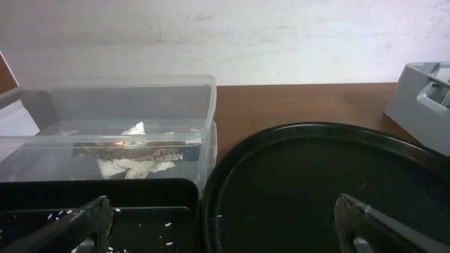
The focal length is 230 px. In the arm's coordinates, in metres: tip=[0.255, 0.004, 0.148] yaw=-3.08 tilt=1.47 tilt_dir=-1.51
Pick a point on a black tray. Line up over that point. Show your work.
Black tray: at (140, 190)
Where the gripper would land: below the image
Error right in the image ≈ -0.105 m
Error up in the image ≈ 0.132 m
Image right, in the arm's axes = (cos(yaw), sin(yaw)) = (cos(-3.08), sin(-3.08)) = (-0.998, -0.062)
Image up, in the arm's axes = (-sin(yaw), cos(yaw)) = (0.062, -0.998)
Move = error right × image right + error up × image up = -0.105 × (-0.998, -0.062) + 0.132 × (0.062, -0.998) = (0.113, -0.125) m
New position = tip + move = (0.255, 0.004) + (0.113, -0.125) = (0.368, -0.121) m
Length of the move = √(0.113² + (-0.125)²) = 0.169 m
Lined up already (within 0.02 m)? 0.169 ≥ 0.02, so no
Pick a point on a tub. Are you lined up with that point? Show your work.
Tub: at (140, 105)
Where the gripper would land: below the image
Error right in the image ≈ -0.160 m
Error up in the image ≈ 0.316 m
Image right, in the arm's axes = (cos(yaw), sin(yaw)) = (cos(-3.08), sin(-3.08)) = (-0.998, -0.062)
Image up, in the arm's axes = (-sin(yaw), cos(yaw)) = (0.062, -0.998)
Move = error right × image right + error up × image up = -0.160 × (-0.998, -0.062) + 0.316 × (0.062, -0.998) = (0.179, -0.305) m
New position = tip + move = (0.255, 0.004) + (0.179, -0.305) = (0.434, -0.301) m
Length of the move = √(0.179² + (-0.305)²) = 0.354 m
Lined up (within 0.02 m)? 0.354 ≥ 0.02, so no
